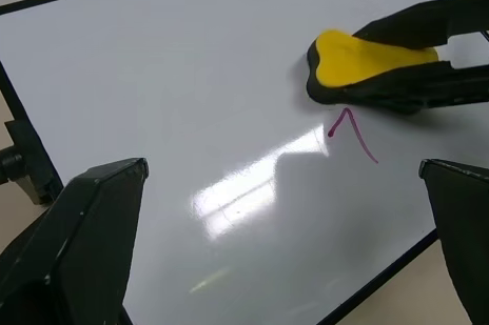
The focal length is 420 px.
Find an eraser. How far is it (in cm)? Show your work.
Location: (363, 65)
Opposite edges: (374, 105), (382, 44)
Apparent size = √((382 - 374)² + (105 - 44)²) = 62 px
Actual size ≈ 3.3 cm
Depth = focal length · actual size / apparent size = 420 · 3.3 / 62 = 22.4 cm
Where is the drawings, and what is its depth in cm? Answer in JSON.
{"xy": [355, 127], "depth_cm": 21.5}
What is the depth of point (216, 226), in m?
0.17
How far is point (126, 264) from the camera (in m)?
0.09
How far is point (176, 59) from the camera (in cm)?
21.0
